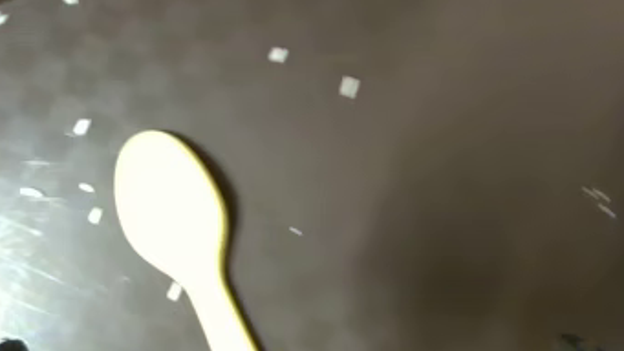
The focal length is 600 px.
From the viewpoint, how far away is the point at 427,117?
0.708 feet

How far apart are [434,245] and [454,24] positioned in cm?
8.0

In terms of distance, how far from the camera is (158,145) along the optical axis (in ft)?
0.686

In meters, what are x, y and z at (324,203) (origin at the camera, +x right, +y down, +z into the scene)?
(0.004, 0.010, 0.213)

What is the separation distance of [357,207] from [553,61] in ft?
0.290

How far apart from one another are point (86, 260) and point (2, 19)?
3.68 inches

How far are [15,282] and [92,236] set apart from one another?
1.27 inches

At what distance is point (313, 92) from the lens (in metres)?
0.214

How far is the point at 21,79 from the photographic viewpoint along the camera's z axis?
0.210 metres

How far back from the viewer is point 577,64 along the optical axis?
0.219m

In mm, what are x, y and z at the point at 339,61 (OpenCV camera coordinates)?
(10, -41, 215)

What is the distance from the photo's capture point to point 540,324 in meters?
0.216

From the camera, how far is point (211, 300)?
0.685 ft

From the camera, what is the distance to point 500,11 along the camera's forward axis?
218 millimetres

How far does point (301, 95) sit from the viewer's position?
0.702 ft

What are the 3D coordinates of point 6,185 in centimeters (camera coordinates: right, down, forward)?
(-11.1, 0.4, 20.8)

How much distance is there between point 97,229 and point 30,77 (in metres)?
0.061

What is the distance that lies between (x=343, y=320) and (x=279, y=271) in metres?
0.029
